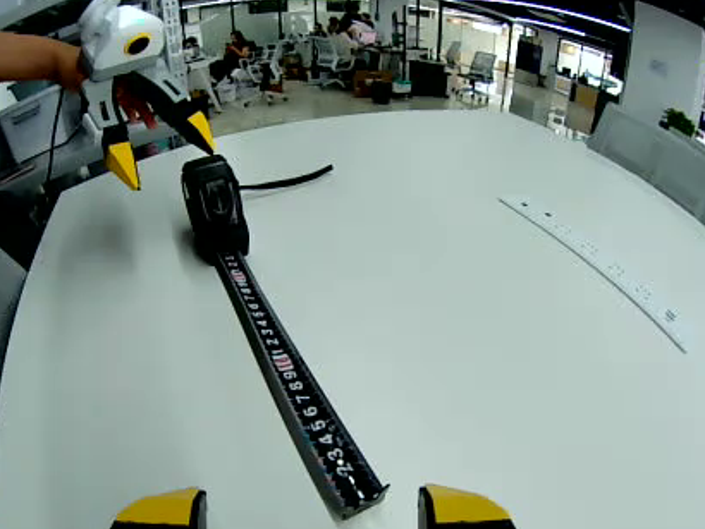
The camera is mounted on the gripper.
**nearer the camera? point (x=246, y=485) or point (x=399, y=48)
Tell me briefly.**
Point (x=246, y=485), I think.

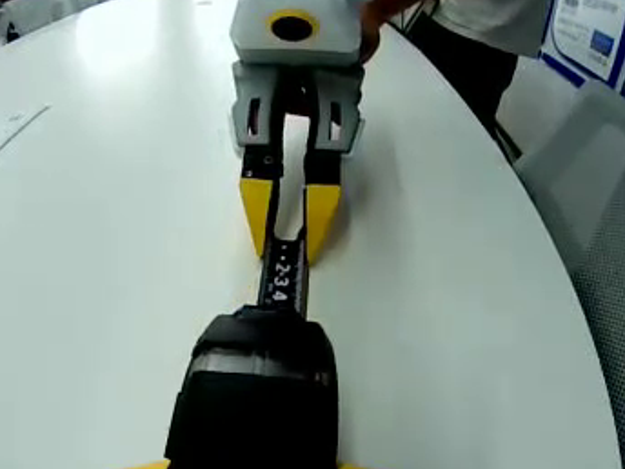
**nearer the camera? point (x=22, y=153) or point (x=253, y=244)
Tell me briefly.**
Point (x=253, y=244), I think.

